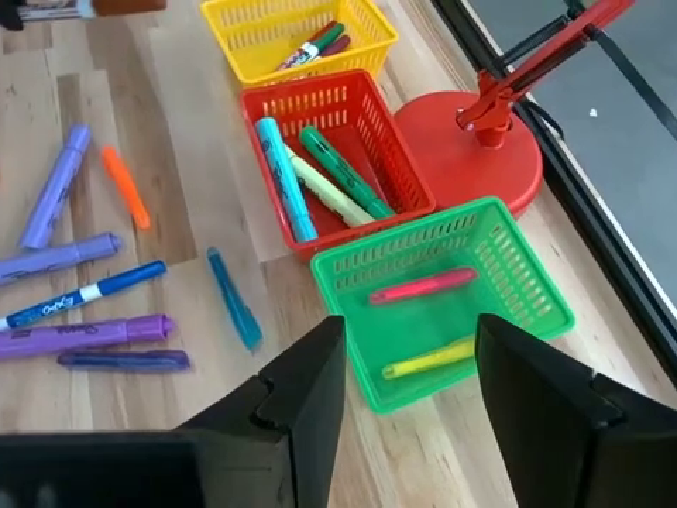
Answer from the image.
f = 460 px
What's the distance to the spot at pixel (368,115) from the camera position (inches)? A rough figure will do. 16
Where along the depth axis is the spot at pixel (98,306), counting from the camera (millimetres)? 348
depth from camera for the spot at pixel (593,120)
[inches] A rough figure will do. 64
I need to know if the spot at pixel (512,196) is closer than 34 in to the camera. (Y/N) Y
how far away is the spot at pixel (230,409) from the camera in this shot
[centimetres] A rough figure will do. 6
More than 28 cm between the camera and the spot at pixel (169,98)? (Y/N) Y
